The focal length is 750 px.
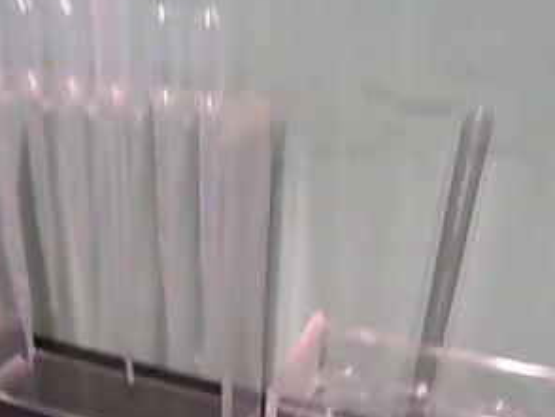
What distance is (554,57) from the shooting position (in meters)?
0.319

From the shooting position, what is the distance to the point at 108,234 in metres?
0.434

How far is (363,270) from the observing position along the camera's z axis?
0.382 metres

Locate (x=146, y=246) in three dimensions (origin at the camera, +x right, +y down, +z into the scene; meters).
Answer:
(-0.076, 0.022, 0.426)

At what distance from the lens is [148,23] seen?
0.328 metres

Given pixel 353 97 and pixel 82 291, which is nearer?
pixel 353 97

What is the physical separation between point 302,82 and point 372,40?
3.8cm

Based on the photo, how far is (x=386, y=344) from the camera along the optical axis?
382mm

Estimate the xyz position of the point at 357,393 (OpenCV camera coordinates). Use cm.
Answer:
(4.2, 9.8, 38.9)

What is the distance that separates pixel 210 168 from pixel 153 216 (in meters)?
0.085

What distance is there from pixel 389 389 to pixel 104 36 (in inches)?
8.75

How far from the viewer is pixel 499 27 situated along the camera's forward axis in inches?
12.71

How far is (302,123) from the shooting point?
36.7 centimetres

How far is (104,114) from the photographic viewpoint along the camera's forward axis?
33.2 centimetres

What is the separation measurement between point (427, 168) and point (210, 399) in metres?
0.177

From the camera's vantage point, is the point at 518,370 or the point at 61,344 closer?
the point at 518,370

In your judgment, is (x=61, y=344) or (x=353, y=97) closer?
(x=353, y=97)

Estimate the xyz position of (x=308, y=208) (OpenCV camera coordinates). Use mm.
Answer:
(16, 1, 381)

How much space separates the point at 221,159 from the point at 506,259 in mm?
143

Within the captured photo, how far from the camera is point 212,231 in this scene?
375mm

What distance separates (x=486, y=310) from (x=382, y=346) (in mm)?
55
